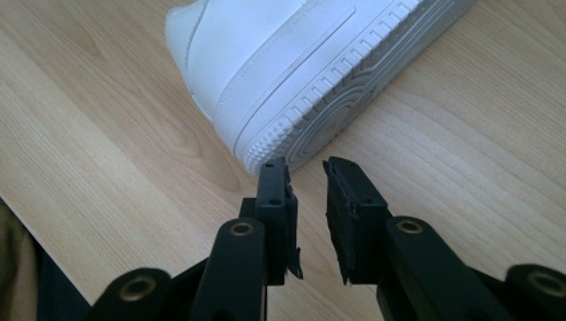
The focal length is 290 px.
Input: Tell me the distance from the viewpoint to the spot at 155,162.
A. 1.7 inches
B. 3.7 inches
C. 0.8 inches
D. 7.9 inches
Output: D
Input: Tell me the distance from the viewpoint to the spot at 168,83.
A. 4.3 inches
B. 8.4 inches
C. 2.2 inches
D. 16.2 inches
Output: B
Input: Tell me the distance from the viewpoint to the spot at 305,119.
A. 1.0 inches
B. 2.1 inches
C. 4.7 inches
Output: C
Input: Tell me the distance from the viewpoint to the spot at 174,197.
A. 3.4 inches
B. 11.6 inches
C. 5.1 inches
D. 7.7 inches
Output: D
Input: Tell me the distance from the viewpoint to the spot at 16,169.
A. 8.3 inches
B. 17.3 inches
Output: A
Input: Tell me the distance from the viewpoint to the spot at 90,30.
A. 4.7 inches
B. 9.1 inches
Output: B
